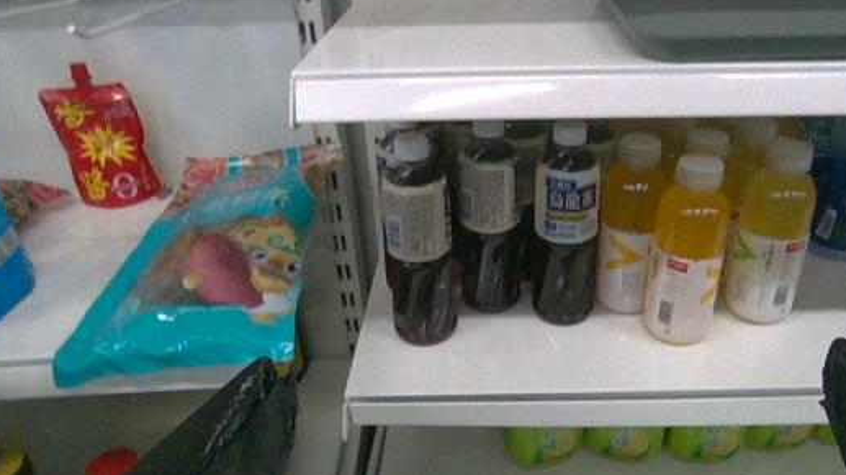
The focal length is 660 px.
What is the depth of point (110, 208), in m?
0.821
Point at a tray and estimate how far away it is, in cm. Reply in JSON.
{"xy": [671, 9], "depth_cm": 58.6}
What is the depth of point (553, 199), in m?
0.619
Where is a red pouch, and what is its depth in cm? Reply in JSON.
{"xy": [94, 118], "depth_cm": 77.1}
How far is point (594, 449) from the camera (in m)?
0.858
